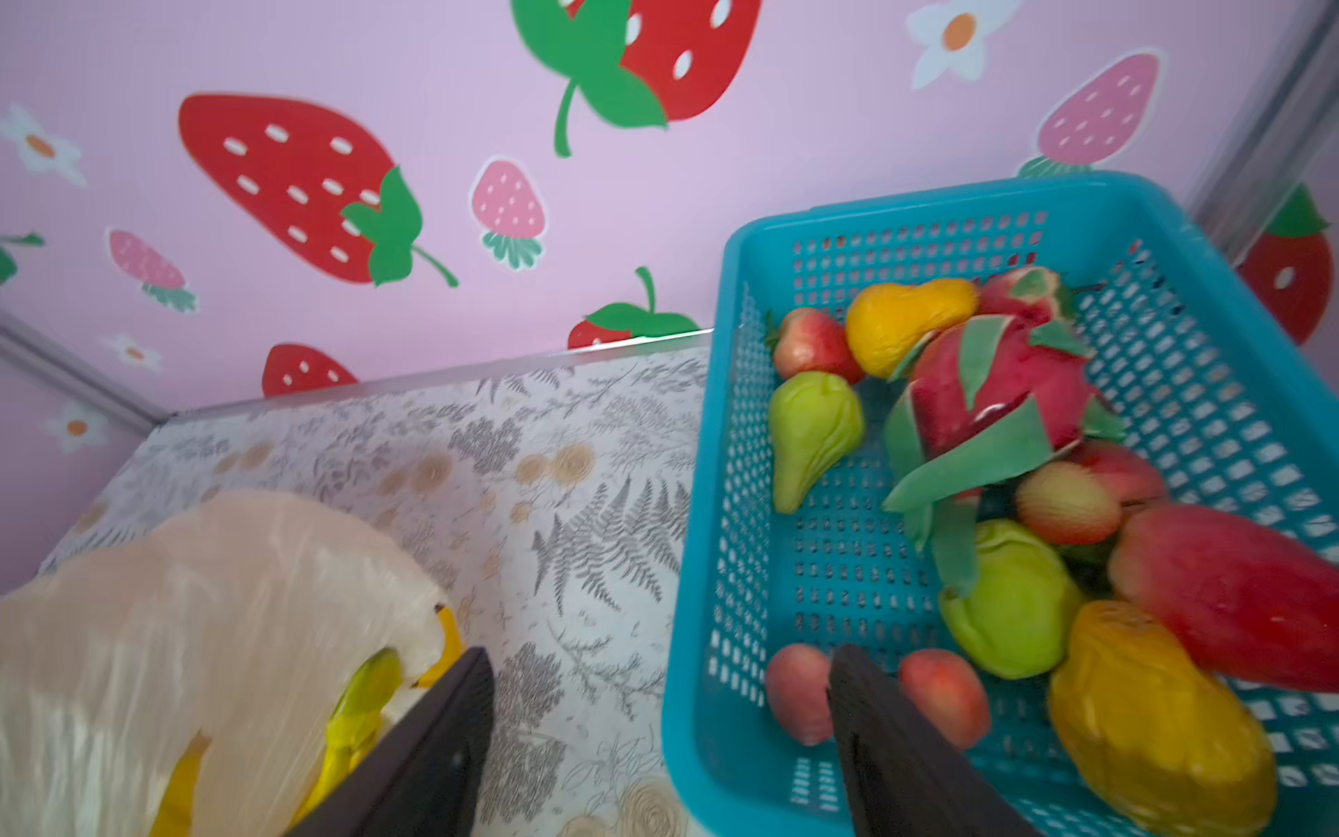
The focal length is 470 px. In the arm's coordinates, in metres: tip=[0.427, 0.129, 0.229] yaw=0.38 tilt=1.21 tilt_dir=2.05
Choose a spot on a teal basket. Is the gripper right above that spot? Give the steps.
Teal basket: at (696, 579)
Where the gripper would land: (739, 765)
Error right in the image ≈ -0.008 m
Error up in the image ≈ 0.063 m
Image right, in the arm's axes = (cos(yaw), sin(yaw)) = (cos(0.38), sin(0.38)) = (0.929, 0.371)
Image up, in the arm's axes = (-sin(yaw), cos(yaw)) = (-0.371, 0.929)
Move = error right · image right + error up · image up = -0.008 · (0.929, 0.371) + 0.063 · (-0.371, 0.929) = (-0.031, 0.056) m
Goal = tip + move = (0.427, 0.129) + (-0.031, 0.056) = (0.396, 0.185) m
Distance to move = √((-0.031)² + 0.056²) = 0.064 m
Lined up (within 0.02 m)? 0.064 ≥ 0.02, so no
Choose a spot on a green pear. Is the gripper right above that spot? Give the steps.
Green pear: at (811, 427)
Where the gripper would land: (739, 765)
Error right in the image ≈ 0.065 m
Error up in the image ≈ 0.165 m
Image right, in the arm's axes = (cos(yaw), sin(yaw)) = (cos(0.38), sin(0.38)) = (0.929, 0.371)
Image up, in the arm's axes = (-sin(yaw), cos(yaw)) = (-0.371, 0.929)
Move = error right · image right + error up · image up = 0.065 · (0.929, 0.371) + 0.165 · (-0.371, 0.929) = (-0.001, 0.177) m
Goal = tip + move = (0.427, 0.129) + (-0.001, 0.177) = (0.426, 0.306) m
Distance to move = √((-0.001)² + 0.177²) = 0.177 m
Lined up (within 0.02 m)? 0.177 ≥ 0.02, so no
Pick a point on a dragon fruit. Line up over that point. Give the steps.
Dragon fruit: at (999, 384)
Where the gripper would land: (739, 765)
Error right in the image ≈ 0.157 m
Error up in the image ≈ 0.145 m
Image right, in the arm's axes = (cos(yaw), sin(yaw)) = (cos(0.38), sin(0.38)) = (0.929, 0.371)
Image up, in the arm's axes = (-sin(yaw), cos(yaw)) = (-0.371, 0.929)
Move = error right · image right + error up · image up = 0.157 · (0.929, 0.371) + 0.145 · (-0.371, 0.929) = (0.092, 0.193) m
Goal = tip + move = (0.427, 0.129) + (0.092, 0.193) = (0.519, 0.322) m
Distance to move = √(0.092² + 0.193²) = 0.214 m
Already lined up (within 0.02 m)? 0.214 ≥ 0.02, so no
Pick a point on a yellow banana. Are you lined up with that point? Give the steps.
Yellow banana: at (363, 696)
Where the gripper would land: (739, 765)
Error right in the image ≈ -0.189 m
Error up in the image ≈ 0.034 m
Image right, in the arm's axes = (cos(yaw), sin(yaw)) = (cos(0.38), sin(0.38)) = (0.929, 0.371)
Image up, in the arm's axes = (-sin(yaw), cos(yaw)) = (-0.371, 0.929)
Move = error right · image right + error up · image up = -0.189 · (0.929, 0.371) + 0.034 · (-0.371, 0.929) = (-0.188, -0.039) m
Goal = tip + move = (0.427, 0.129) + (-0.188, -0.039) = (0.239, 0.090) m
Distance to move = √((-0.188)² + (-0.039)²) = 0.192 m
Lined up (within 0.02 m)? 0.192 ≥ 0.02, so no
